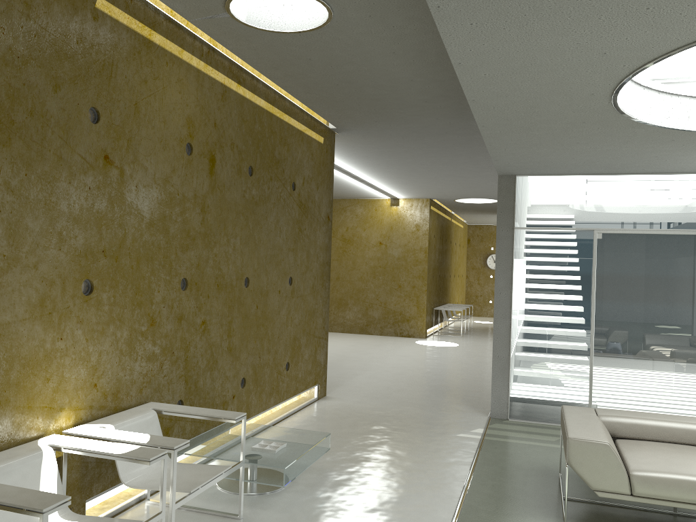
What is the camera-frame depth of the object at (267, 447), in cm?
430.4
